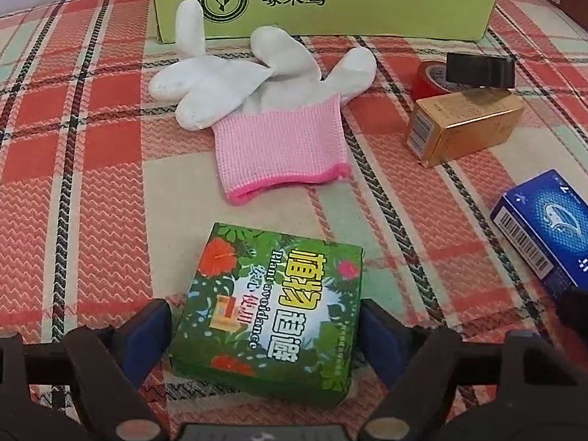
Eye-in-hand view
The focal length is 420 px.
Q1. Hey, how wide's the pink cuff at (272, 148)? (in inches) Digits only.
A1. 2.5

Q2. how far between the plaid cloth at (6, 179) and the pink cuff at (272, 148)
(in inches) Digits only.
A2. 5.8

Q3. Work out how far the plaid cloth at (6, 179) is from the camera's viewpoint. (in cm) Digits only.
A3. 20.4

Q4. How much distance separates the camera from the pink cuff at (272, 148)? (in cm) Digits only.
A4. 21.3

